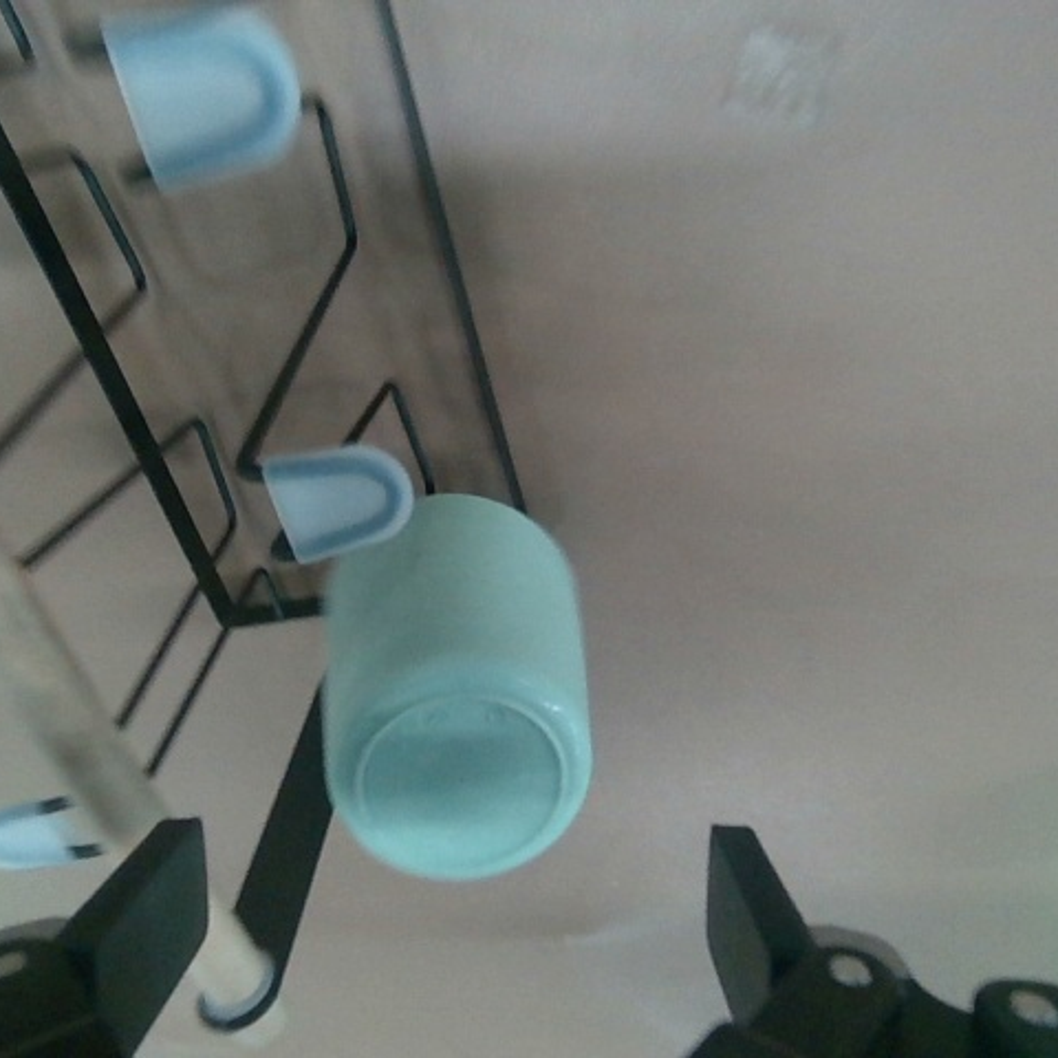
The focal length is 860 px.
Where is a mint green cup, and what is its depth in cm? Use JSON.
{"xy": [459, 759], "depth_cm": 20.7}
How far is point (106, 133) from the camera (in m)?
0.26
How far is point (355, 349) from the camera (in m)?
0.29
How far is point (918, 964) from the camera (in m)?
0.46
